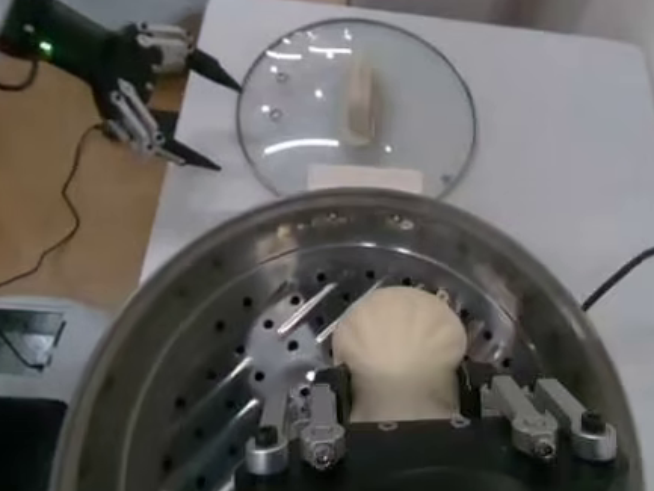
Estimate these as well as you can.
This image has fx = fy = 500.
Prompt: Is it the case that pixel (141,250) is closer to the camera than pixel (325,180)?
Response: no

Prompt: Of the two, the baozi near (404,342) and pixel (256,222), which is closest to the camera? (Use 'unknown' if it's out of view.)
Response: the baozi near (404,342)

